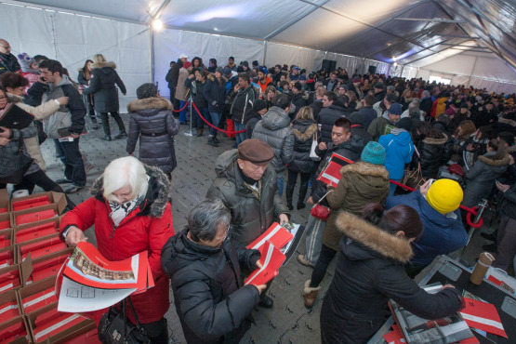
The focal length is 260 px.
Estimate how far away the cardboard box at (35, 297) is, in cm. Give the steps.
Endpoints: (20, 303), (55, 288)
True size ≈ 25.7 cm
Size in pixels = √((55 − 20)² + (303 − 288)²) = 38 px
Distance = focal length × true size ÷ size in pixels = 260 × 25.7 ÷ 38 = 175.8 cm
